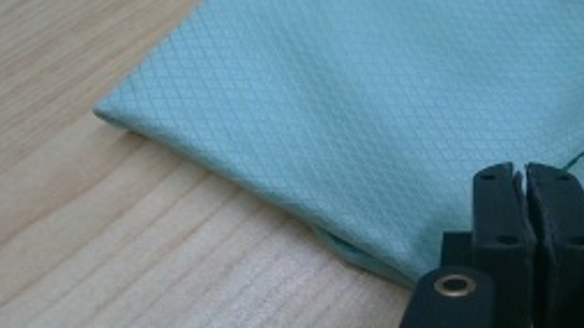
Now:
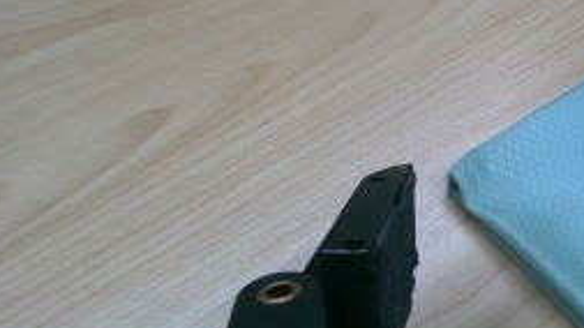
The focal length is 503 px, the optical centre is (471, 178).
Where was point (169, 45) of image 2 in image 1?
out of view
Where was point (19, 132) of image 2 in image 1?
out of view
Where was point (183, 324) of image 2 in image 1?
out of view
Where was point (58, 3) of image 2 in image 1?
out of view
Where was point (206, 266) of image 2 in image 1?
out of view
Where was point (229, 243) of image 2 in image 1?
out of view
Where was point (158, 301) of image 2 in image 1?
out of view
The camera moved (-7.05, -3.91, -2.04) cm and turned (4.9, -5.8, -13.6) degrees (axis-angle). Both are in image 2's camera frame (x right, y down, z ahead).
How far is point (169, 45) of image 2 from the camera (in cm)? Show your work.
Match in image 1: out of view, so can't triangulate
Estimated depth ≈ 18.3 cm
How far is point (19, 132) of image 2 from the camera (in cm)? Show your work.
Match in image 1: out of view, so can't triangulate
Estimated depth ≈ 15.7 cm
